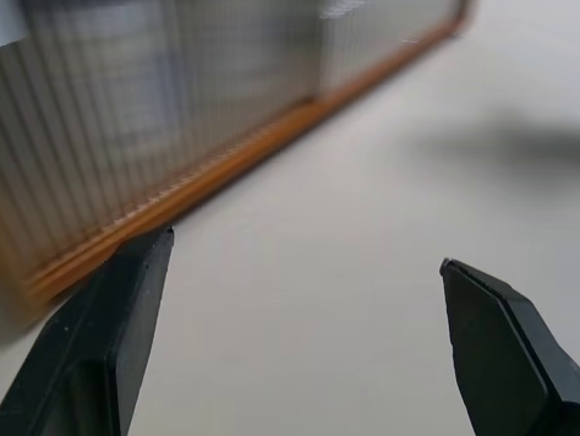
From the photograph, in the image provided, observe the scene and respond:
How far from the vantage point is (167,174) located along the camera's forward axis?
0.249 metres

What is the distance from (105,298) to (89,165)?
15.5cm

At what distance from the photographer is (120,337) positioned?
0.069 meters

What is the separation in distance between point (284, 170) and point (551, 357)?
0.231 meters

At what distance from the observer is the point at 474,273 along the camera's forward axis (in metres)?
0.098

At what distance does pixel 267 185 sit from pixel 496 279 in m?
0.202

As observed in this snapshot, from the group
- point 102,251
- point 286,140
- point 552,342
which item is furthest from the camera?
point 286,140

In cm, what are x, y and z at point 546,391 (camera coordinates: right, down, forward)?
(3.8, 2.6, 7.1)

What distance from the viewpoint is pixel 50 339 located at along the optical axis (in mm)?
68

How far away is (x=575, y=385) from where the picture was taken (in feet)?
0.233

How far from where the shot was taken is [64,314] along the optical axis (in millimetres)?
72

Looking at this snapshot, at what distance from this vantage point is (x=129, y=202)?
9.38 inches

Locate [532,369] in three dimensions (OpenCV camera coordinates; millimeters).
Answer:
(37, 23, 74)

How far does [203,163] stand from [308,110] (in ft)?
0.279

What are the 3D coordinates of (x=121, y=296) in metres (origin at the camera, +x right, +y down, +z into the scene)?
(-0.027, 0.012, 0.075)

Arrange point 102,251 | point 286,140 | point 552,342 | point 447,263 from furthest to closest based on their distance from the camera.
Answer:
1. point 286,140
2. point 102,251
3. point 447,263
4. point 552,342

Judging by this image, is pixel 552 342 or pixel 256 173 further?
pixel 256 173

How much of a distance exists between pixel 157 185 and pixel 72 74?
0.242 ft

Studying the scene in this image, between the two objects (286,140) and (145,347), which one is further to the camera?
(286,140)

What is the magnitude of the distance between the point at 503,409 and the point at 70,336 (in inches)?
2.77

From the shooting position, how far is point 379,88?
14.45 inches

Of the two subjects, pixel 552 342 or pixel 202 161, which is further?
pixel 202 161

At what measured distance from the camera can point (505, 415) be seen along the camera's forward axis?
0.080 meters
